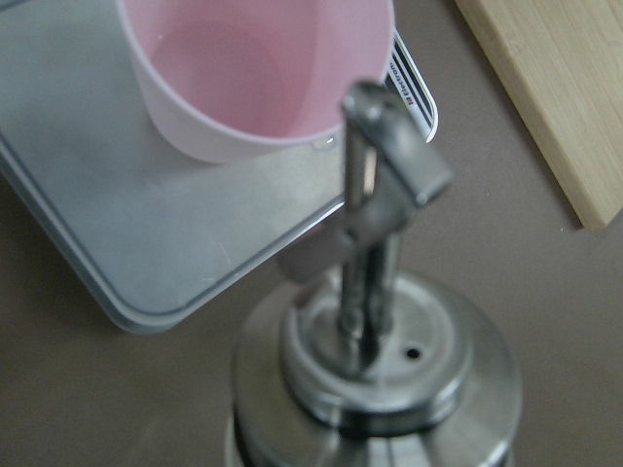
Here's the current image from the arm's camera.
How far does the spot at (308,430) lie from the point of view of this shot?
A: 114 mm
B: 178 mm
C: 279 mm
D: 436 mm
A
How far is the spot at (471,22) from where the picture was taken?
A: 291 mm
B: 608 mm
A
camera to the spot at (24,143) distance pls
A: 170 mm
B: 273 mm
A
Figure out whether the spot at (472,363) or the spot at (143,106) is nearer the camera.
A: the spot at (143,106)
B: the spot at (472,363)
B
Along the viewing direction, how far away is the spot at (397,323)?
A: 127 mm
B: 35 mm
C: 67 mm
A
